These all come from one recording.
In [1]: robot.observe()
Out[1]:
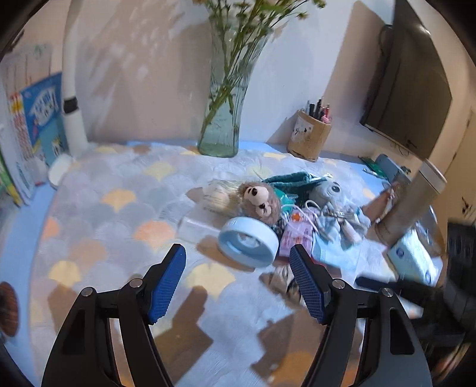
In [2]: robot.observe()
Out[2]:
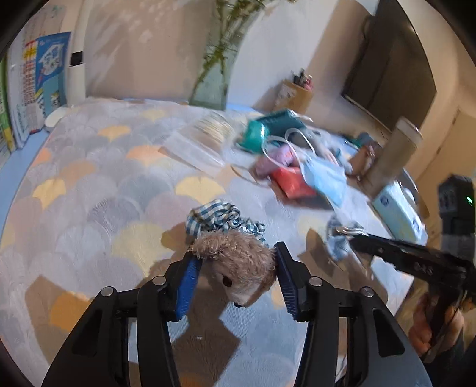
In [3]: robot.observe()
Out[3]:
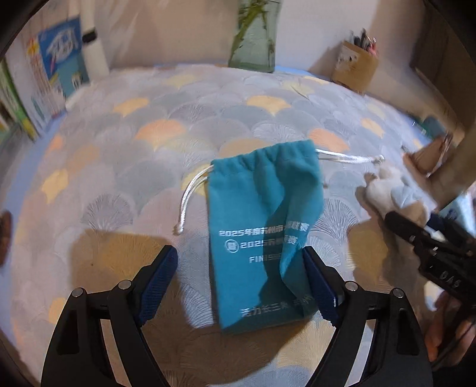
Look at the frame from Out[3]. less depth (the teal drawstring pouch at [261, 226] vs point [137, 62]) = The teal drawstring pouch at [261, 226].
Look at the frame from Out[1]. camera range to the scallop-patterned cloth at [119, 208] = 23 centimetres.
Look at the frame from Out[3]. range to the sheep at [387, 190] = 13 centimetres.
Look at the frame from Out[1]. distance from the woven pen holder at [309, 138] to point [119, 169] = 43 centimetres.
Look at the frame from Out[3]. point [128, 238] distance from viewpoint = 12 centimetres.
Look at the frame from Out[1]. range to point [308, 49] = 31 centimetres.
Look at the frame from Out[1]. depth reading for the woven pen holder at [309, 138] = 42 centimetres.
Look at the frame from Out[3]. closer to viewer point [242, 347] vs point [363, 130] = Point [242, 347].
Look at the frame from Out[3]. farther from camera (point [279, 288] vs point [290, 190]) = Point [290, 190].
